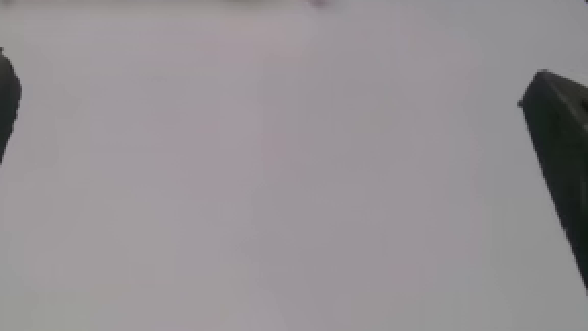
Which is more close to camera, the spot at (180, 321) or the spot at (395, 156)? The spot at (180, 321).
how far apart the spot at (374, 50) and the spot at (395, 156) 10.3 cm.
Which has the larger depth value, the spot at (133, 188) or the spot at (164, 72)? The spot at (164, 72).
